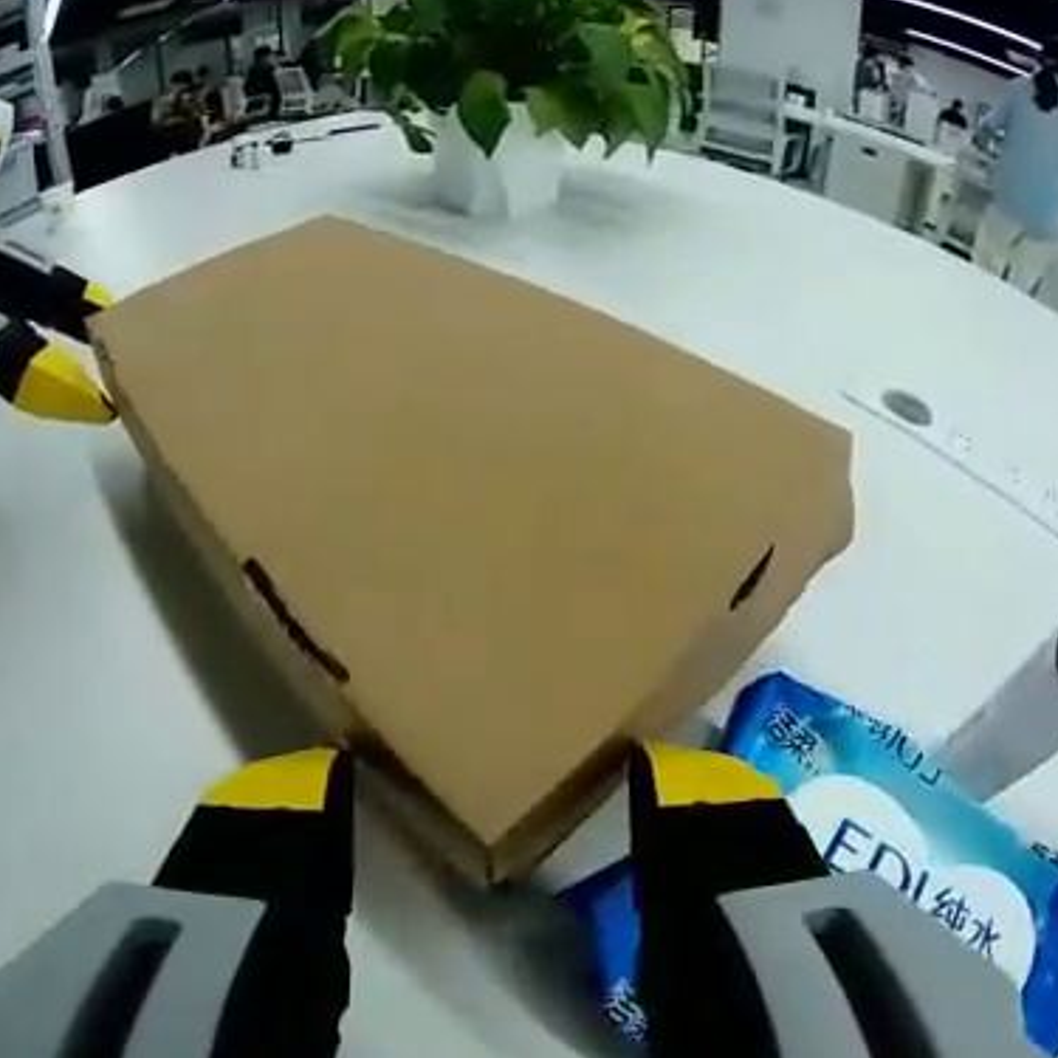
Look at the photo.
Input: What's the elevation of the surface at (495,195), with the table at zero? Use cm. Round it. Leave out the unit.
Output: 2
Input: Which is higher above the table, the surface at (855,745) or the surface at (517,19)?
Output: surface at (517,19)
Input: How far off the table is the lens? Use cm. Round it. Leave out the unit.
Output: 19
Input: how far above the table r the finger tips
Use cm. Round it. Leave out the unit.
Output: 6
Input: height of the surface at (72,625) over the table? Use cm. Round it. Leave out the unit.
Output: 0
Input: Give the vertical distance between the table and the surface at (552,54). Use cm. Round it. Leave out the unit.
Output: 18
